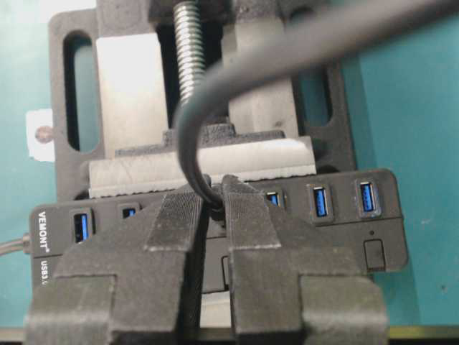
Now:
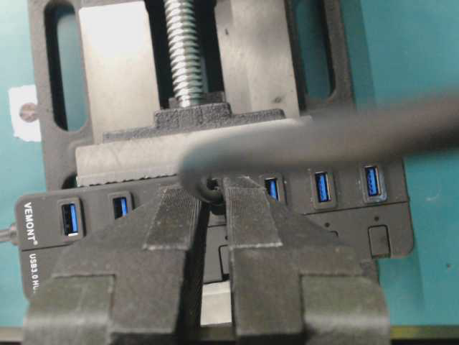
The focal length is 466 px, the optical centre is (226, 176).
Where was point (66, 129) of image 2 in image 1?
[78, 150]
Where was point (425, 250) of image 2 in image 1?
[420, 272]
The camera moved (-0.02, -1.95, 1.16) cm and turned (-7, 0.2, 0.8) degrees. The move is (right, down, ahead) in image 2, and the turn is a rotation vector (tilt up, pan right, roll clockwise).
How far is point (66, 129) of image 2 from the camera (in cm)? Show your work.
Match in image 1: (78, 150)
Lens distortion: small
With the camera's turn undone = (78, 150) rotated by (7, -0.2, -0.8) degrees = (73, 94)
Parallax in y = 94 - 129 = -35 px
Pixels from centre = 94 - 176 = -82 px
Depth = (focal length * move down - pixels from centre * move ahead) / parallax = (466 * (-1.95) - (-82) * 1.16) / (-35) = (-908.7 - (-95.12)) / (-35) = -813.58 / (-35) = 23.2 cm
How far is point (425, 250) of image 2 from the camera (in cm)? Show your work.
Match in image 1: (420, 272)
Lens distortion: small
With the camera's turn undone = (420, 272) rotated by (7, -0.2, -0.8) degrees = (416, 211)
Parallax in y = 211 - 250 = -39 px
Pixels from centre = 211 - 176 = 35 px
Depth = (focal length * move down - pixels from centre * move ahead) / parallax = (466 * (-1.95) - 35 * 1.16) / (-39) = (-908.7 - 40.6) / (-39) = -949.3 / (-39) = 24.3 cm
